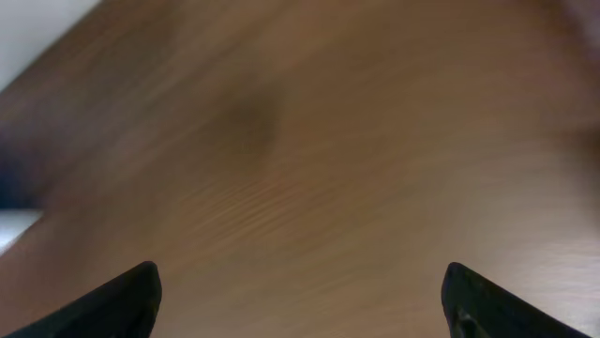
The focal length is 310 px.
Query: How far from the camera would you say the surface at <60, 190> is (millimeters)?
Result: It's roughly 289 millimeters from the lens.
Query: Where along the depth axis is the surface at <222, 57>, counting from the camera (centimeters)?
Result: The surface at <222, 57> sits about 24.7 centimeters away.
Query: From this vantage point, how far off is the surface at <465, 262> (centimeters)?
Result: Its depth is about 20.9 centimeters.
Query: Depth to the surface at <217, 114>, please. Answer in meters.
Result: Estimated at 0.249 meters.
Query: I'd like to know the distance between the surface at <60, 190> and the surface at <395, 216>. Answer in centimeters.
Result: 30.6 centimeters
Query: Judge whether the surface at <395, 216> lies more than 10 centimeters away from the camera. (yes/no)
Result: Yes.
